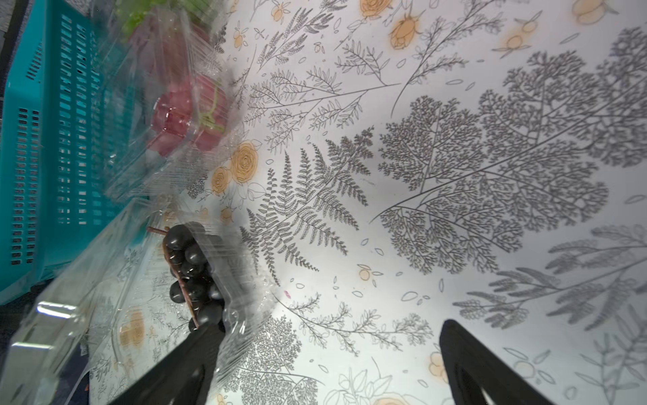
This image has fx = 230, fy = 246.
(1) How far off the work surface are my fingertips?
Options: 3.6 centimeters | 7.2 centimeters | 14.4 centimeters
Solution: 7.2 centimeters
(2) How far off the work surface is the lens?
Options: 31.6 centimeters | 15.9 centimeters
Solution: 15.9 centimeters
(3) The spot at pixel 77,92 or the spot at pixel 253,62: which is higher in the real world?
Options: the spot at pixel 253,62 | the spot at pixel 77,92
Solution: the spot at pixel 77,92
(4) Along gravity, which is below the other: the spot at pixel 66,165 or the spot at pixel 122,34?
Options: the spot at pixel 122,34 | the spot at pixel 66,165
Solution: the spot at pixel 122,34
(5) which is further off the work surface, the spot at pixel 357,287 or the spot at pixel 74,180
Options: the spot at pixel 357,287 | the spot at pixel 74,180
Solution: the spot at pixel 74,180
